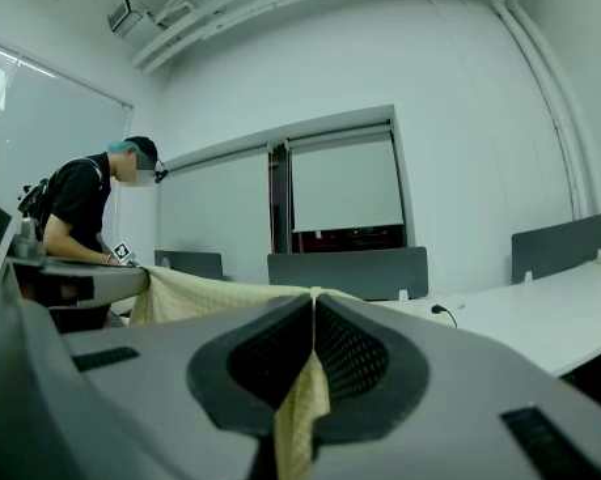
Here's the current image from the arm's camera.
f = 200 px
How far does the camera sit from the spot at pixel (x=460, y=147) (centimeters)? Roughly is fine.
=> 74
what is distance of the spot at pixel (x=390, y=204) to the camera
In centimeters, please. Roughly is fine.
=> 107
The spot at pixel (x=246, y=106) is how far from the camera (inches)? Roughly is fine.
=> 46
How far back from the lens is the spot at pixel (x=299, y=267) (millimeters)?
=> 1019
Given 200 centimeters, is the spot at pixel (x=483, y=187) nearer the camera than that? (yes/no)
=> yes
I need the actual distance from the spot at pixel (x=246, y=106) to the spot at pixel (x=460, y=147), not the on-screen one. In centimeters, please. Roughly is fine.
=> 135
